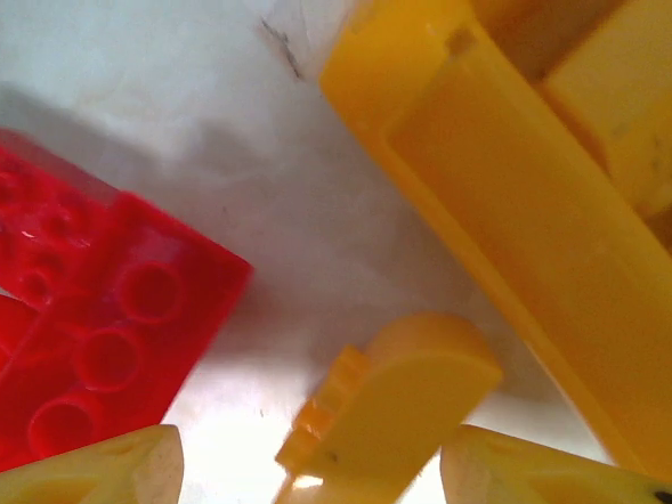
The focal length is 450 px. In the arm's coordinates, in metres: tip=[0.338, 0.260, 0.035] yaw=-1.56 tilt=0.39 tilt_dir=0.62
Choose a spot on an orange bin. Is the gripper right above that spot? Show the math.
Orange bin: pixel (515, 216)
Spot straight below the gripper: (312, 446)
Gap right in the image ≈ 0.035 m
Gap up in the image ≈ 0.048 m
Image right, in the arm's axes = (cos(yaw), sin(yaw)) = (cos(-1.56), sin(-1.56)) = (0.011, -1.000)
Image up, in the arm's axes = (-sin(yaw), cos(yaw)) = (1.000, 0.011)
Move = gap right · image right + gap up · image up = 0.035 · (0.011, -1.000) + 0.048 · (1.000, 0.011) = (0.048, -0.034) m
New position = tip + move = (0.338, 0.260) + (0.048, -0.034) = (0.386, 0.226) m
Distance to move = √(0.048² + (-0.034)²) = 0.059 m
Lined up (within 0.02 m)? 0.059 ≥ 0.02, so no
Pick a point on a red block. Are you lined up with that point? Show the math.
Red block: pixel (103, 340)
Spot straight below the gripper: (312, 446)
Gap right in the image ≈ -0.043 m
Gap up in the image ≈ 0.022 m
Image right, in the arm's axes = (cos(yaw), sin(yaw)) = (cos(-1.56), sin(-1.56)) = (0.011, -1.000)
Image up, in the arm's axes = (-sin(yaw), cos(yaw)) = (1.000, 0.011)
Move = gap right · image right + gap up · image up = -0.043 · (0.011, -1.000) + 0.022 · (1.000, 0.011) = (0.022, 0.043) m
New position = tip + move = (0.338, 0.260) + (0.022, 0.043) = (0.360, 0.303) m
Distance to move = √(0.022² + 0.043²) = 0.048 m
Lined up (within 0.02 m)? 0.048 ≥ 0.02, so no
